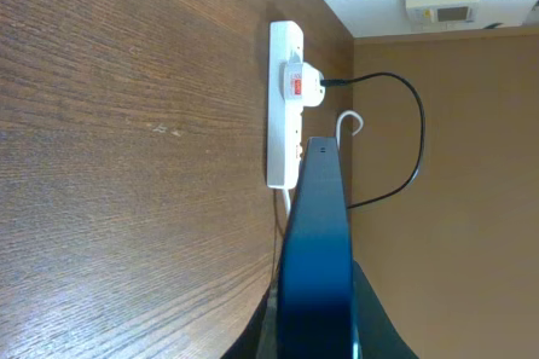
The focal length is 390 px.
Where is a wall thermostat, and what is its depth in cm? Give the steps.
Location: (438, 10)
Opposite edges: (407, 15), (474, 8)
Size in pixels = sqrt((474 - 407)^2 + (15 - 8)^2) = 67 px
True size ≈ 11.6 cm
Distance = focal length * true size / size in pixels = 390 * 11.6 / 67 = 67.5 cm
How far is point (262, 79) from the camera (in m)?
0.458
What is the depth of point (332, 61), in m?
0.739
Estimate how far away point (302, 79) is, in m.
0.447
